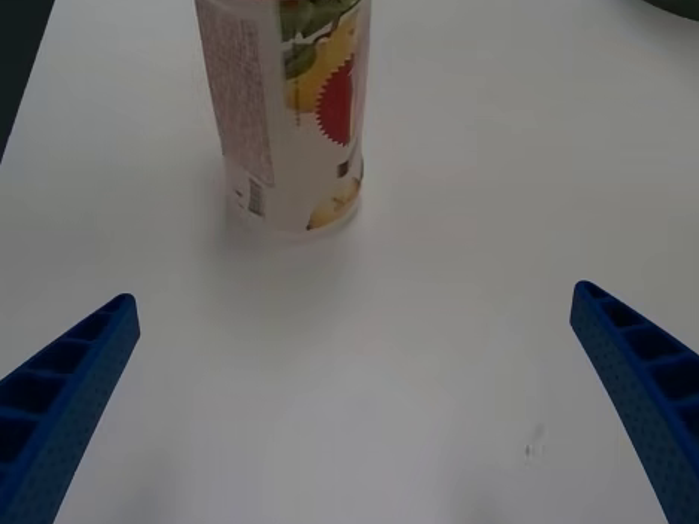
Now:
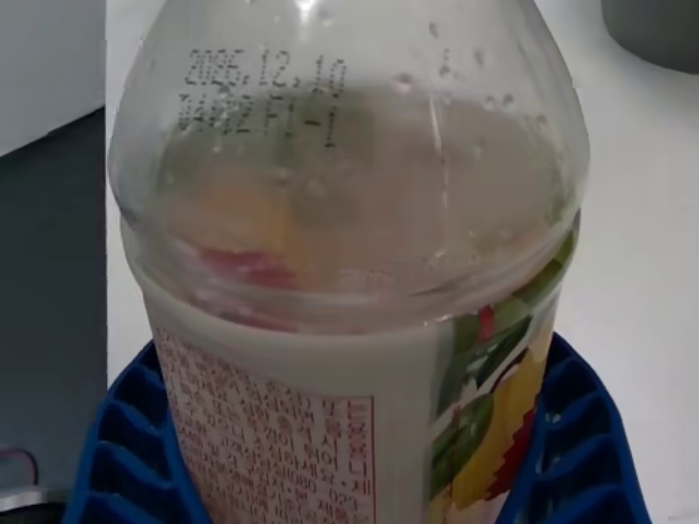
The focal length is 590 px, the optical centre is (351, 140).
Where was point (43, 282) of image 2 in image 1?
out of view
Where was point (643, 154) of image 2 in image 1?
[603, 45]
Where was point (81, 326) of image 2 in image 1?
out of view
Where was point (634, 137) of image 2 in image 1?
[599, 33]
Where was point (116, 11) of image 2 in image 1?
out of view
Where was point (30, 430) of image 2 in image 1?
out of view
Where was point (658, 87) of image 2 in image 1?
[629, 7]
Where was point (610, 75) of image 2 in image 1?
out of view
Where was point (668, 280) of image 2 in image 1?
[597, 130]
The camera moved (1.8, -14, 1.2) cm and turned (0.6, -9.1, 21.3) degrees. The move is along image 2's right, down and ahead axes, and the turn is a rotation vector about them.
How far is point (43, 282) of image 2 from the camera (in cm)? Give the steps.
Same point in image 1: out of view, so can't triangulate
Estimated depth ≈ 150.4 cm
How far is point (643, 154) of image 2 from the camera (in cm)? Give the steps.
Same point in image 1: (603, 45)
Lens distortion: small
Corrected for the turn = (603, 45) rotated by (-0.6, 9.1, -21.3) degrees = (663, -66)
Disparity in y = -66 - 154 = -220 px
Pixels from centre = -66 - 140 = -206 px
Depth = (focal length × move down - pixels from centre × move ahead) / disparity = (590 × (-14) - (-206) × 1.2) / (-220) = (-8260 - (-247.2)) / (-220) = -8012.8 / (-220) = 36.4 cm
